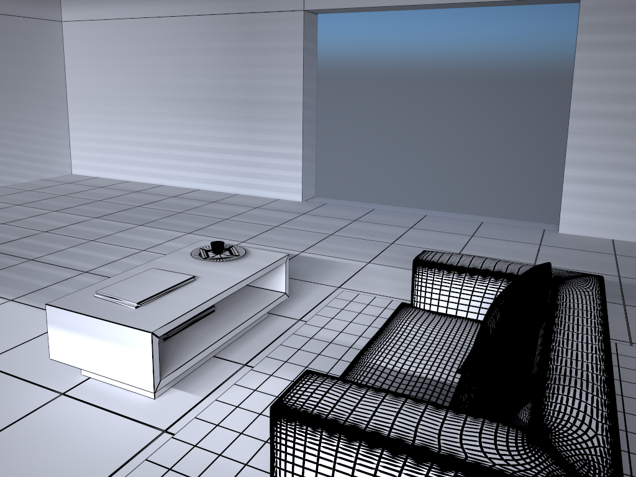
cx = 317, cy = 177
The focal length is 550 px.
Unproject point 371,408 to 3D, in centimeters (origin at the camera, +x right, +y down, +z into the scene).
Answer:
(15, 64, 152)

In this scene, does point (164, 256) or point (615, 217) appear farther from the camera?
point (615, 217)

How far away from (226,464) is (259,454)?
135 mm

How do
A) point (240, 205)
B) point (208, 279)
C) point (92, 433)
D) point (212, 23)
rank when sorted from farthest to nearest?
1. point (212, 23)
2. point (240, 205)
3. point (208, 279)
4. point (92, 433)

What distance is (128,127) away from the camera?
7614 millimetres

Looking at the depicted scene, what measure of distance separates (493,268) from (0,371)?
2.49 m

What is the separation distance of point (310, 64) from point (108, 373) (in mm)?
4669

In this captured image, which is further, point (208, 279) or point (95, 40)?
point (95, 40)

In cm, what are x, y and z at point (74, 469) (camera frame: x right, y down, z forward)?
(-91, 109, 204)

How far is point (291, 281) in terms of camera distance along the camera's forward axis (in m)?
3.98

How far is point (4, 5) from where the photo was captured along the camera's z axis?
707 centimetres

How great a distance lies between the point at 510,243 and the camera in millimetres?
4995

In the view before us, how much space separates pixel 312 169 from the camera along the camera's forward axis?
22.2 ft

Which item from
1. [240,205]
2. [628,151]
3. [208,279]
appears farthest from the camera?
[240,205]

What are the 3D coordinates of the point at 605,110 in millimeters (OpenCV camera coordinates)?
(2649, -616, 5048)

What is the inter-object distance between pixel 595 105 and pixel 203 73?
4.48 metres

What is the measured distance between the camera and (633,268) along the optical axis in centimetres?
437

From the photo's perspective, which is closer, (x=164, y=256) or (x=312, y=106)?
(x=164, y=256)

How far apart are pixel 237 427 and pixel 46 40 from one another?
7.04 meters

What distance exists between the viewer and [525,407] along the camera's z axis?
5.29 feet

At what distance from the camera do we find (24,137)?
7.49 m

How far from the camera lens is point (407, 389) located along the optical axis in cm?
206

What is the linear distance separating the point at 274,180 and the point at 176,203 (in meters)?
1.19
